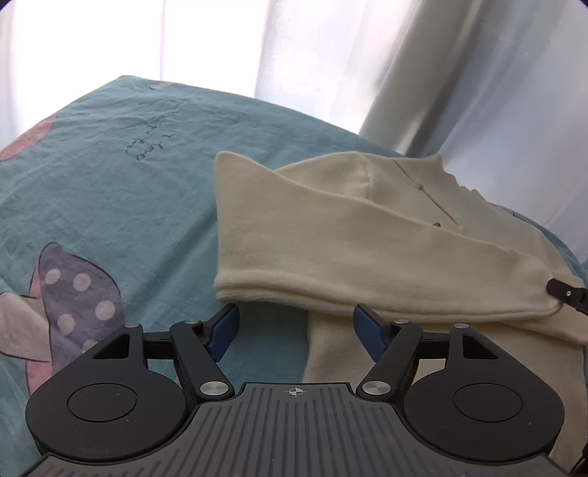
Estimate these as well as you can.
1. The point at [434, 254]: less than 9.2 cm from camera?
no
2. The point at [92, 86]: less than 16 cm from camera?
no
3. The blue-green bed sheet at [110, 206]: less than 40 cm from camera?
yes
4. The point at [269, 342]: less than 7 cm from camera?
no
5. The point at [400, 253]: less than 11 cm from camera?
no
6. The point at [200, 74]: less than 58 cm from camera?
yes
